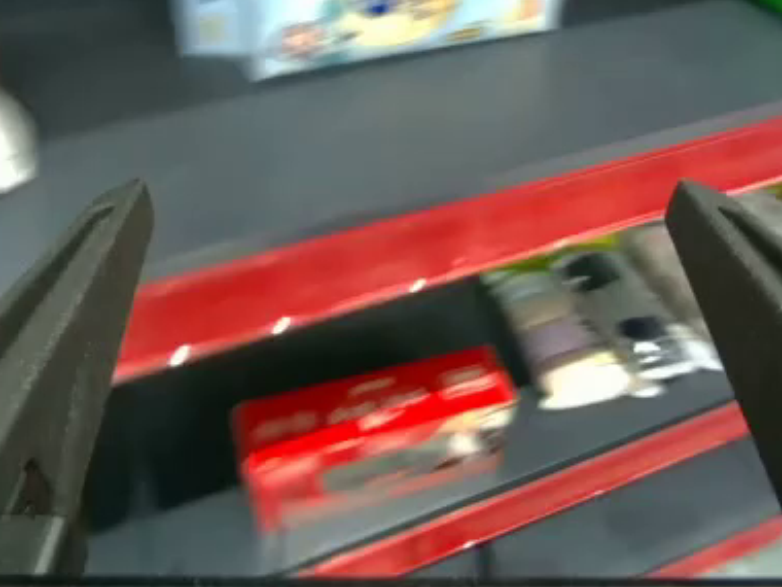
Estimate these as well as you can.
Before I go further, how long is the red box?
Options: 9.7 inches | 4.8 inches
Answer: 9.7 inches
